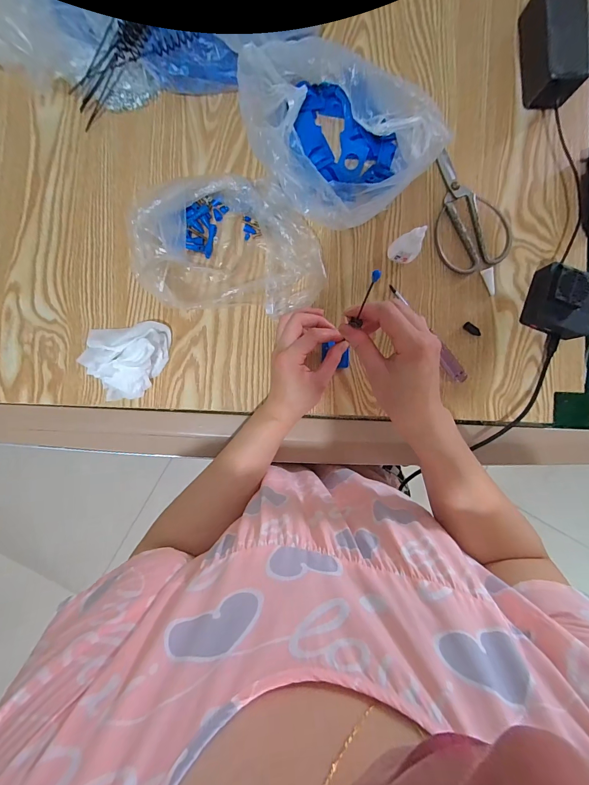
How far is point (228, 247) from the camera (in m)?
0.36
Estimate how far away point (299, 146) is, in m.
0.34
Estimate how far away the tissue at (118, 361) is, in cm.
40.5
